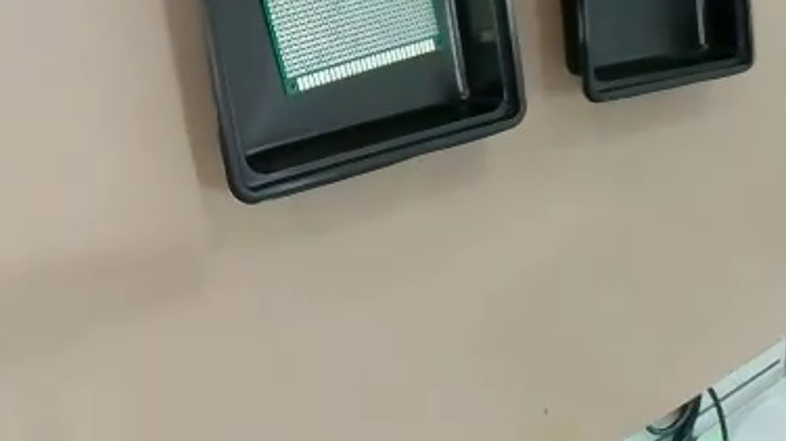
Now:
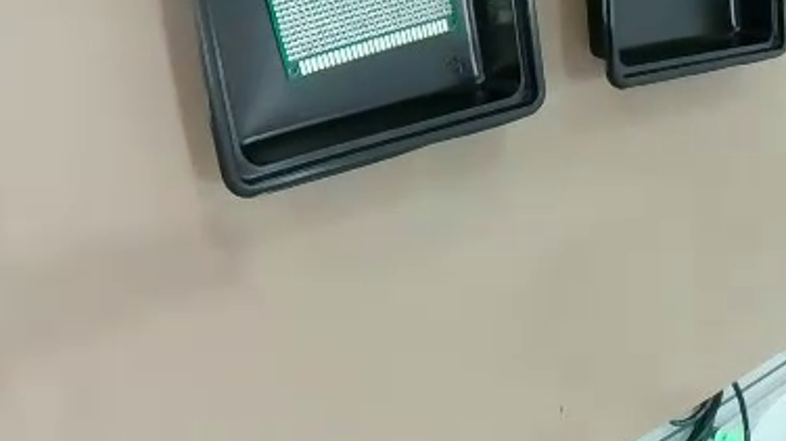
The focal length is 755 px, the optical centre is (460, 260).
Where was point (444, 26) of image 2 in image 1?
[430, 45]
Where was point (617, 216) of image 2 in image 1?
[595, 225]
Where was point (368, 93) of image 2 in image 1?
[361, 108]
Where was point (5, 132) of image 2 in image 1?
[21, 142]
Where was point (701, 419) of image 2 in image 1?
[680, 428]
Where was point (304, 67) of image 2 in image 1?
[301, 84]
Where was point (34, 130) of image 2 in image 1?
[49, 140]
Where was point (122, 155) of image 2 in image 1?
[132, 165]
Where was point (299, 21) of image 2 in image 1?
[298, 41]
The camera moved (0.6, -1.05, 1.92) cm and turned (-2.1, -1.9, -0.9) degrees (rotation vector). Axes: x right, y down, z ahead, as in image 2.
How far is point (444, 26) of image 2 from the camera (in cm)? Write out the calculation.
In image 1: (430, 45)
Lens distortion: too large to triangulate
Depth ~ 30.9 cm
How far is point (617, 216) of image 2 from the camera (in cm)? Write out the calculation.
In image 1: (595, 225)
Lens distortion: small
With the camera's turn undone = (595, 225) rotated by (2.1, 1.9, 0.9) degrees = (622, 199)
Shift in y = 199 - 216 = -17 px
Pixels from centre = 199 - 260 = -61 px
Depth = (focal length * move down - pixels from centre * move ahead) / shift = (755 * (-1.05) - (-61) * 1.92) / (-17) = (-792.75 - (-117.12)) / (-17) = -675.63 / (-17) = 39.7 cm
